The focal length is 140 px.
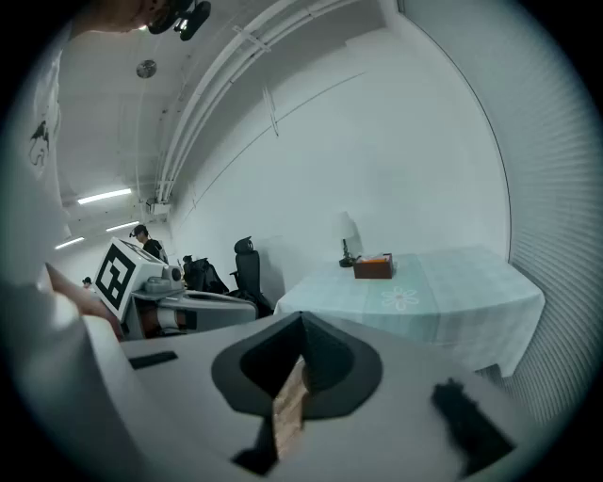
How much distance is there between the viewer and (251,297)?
1426mm

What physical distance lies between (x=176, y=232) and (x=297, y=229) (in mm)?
4530

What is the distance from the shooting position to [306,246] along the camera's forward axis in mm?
1273

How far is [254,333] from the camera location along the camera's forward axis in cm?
7.2

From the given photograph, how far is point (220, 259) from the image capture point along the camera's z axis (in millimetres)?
2225

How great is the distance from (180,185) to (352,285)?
415.3cm

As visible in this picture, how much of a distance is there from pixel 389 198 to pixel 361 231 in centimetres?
30.1

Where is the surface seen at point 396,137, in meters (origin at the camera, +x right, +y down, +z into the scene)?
(0.612, -0.665, 0.706)

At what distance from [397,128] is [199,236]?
3378mm

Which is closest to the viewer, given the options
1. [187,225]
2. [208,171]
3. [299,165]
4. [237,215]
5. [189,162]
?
[299,165]

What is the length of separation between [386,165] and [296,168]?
2.346ft

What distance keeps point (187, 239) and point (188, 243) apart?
0.099m

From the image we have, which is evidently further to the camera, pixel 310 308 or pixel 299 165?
pixel 299 165

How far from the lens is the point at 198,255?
9.275ft

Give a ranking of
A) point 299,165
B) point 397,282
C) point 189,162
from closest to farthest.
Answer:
point 397,282, point 299,165, point 189,162

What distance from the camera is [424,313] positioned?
365 millimetres

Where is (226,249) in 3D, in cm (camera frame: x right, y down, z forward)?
(-115.9, 13.7, 203.7)

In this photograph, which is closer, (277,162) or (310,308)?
(310,308)

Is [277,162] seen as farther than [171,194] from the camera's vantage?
No

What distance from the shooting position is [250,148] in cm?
136.7

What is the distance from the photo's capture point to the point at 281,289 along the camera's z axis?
5.215 ft

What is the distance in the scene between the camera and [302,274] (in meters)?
1.367

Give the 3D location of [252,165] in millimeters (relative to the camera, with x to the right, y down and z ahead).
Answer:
(-547, -821, 1406)
